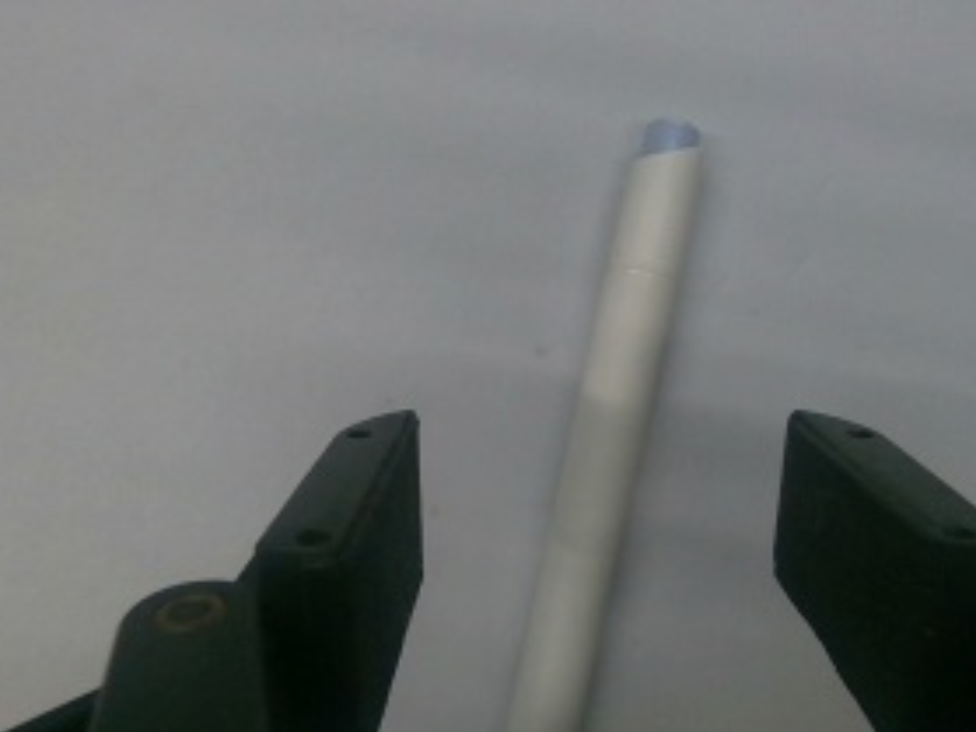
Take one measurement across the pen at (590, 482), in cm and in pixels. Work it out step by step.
True span: about 1.3 cm
Edges: (562, 476), (633, 492)
Span in the image = sqrt((633 - 562)^2 + (492 - 476)^2) = 73 px
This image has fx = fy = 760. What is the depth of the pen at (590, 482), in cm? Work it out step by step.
Depth = focal length * true span / span in the image = 760 * 1.3 / 73 = 13.5 cm
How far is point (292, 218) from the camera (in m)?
0.149
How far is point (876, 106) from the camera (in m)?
0.146
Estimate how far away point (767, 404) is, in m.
0.142
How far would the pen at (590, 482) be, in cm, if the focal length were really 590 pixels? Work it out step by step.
Depth = focal length * true span / span in the image = 590 * 1.3 / 73 = 10.5 cm
